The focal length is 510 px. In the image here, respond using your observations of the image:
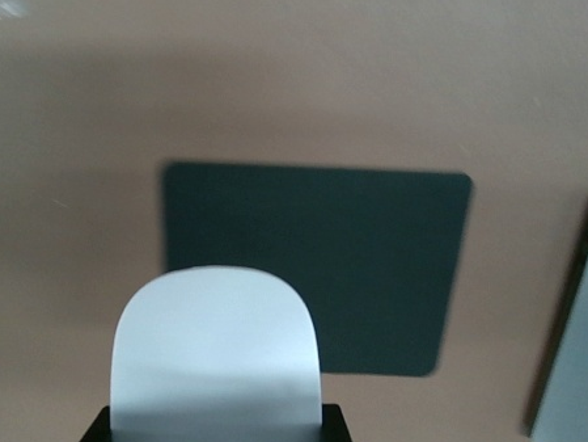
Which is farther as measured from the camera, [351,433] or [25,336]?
[351,433]

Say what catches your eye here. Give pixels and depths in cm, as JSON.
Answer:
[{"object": "mouse", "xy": [218, 407], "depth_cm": 13.7}]

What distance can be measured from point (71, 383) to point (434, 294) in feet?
0.96

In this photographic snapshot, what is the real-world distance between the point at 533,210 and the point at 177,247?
244 mm

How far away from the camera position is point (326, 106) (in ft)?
1.06

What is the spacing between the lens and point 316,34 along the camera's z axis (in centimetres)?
30.6

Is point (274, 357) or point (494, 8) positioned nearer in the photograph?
point (274, 357)

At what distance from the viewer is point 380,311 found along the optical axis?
379 mm

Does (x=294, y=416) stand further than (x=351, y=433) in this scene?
No

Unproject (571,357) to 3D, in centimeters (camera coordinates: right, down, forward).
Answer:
(20.9, 10.3, 39.6)

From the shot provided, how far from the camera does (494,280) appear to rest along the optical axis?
1.222 feet

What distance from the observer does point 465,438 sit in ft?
1.40

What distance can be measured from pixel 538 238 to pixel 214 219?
224mm

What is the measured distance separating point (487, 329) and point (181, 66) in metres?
0.29

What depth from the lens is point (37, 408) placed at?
0.40 metres

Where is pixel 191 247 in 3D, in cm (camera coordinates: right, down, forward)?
(-7.2, 1.9, 35.4)

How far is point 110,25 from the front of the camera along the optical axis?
29.8cm

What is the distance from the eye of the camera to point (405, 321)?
0.38 m
